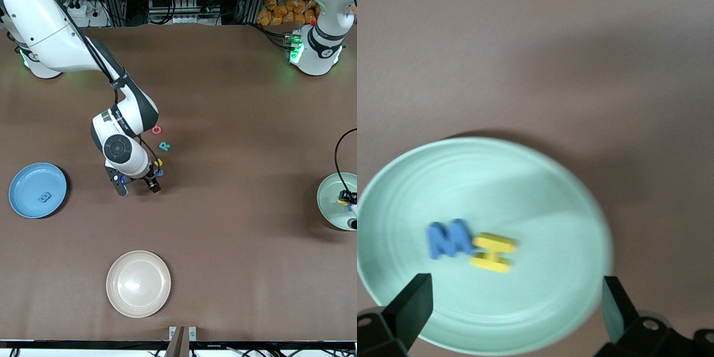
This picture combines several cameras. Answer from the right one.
How far ahead of your fingertips is the green plate at column 541, row 186, counting only the way the gripper faces? Give it in m. Round it. Tell me briefly.
About 0.06 m.
right shift needed to reach the green plate at column 541, row 186? (yes/no)
Yes
Point the gripper at the green plate at column 541, row 186: going by the camera picture, up or down? Tell me briefly.
Up, toward the green plate at column 541, row 186.
